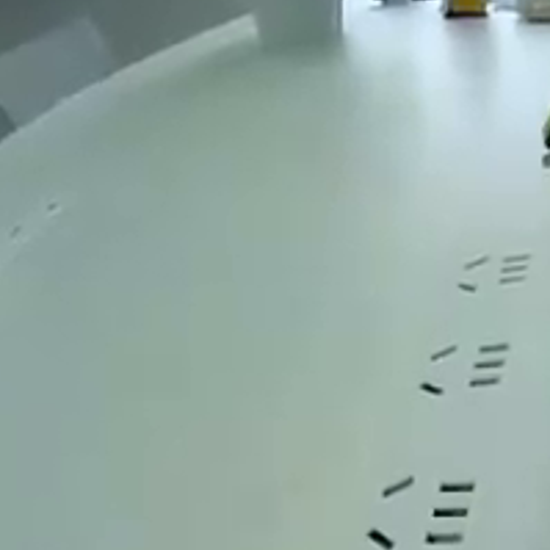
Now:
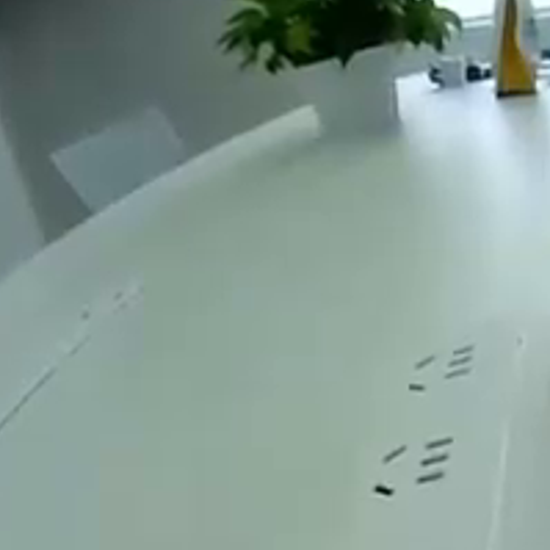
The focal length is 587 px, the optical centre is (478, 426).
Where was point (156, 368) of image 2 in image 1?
[94, 288]
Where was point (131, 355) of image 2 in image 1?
[66, 273]
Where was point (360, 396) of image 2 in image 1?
[319, 319]
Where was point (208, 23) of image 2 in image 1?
out of view
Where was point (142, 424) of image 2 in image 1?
[82, 348]
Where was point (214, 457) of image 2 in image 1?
[164, 383]
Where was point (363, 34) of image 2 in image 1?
out of view
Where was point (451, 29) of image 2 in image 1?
out of view
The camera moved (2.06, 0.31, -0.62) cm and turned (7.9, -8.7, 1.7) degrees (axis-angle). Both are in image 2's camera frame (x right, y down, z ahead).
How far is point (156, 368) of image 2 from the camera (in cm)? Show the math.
Match in image 1: (94, 288)
Lens distortion: too large to triangulate
Estimated depth ≈ 30.3 cm
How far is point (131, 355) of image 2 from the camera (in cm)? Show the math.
Match in image 1: (66, 273)
Lens distortion: too large to triangulate
Estimated depth ≈ 32.7 cm
